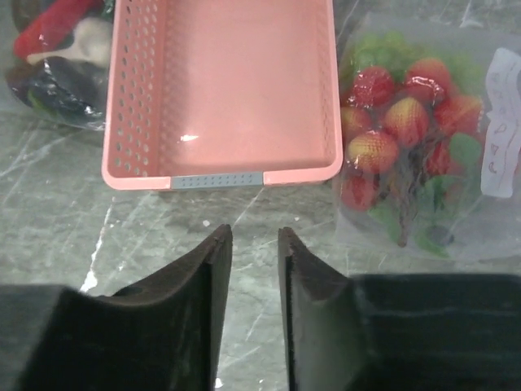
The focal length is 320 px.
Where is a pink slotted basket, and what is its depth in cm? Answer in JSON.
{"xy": [131, 90], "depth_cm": 32.4}
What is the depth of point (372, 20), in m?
0.29
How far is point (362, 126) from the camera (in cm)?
27.5
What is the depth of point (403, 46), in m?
0.28
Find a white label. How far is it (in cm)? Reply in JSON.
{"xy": [505, 122], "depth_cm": 25.6}
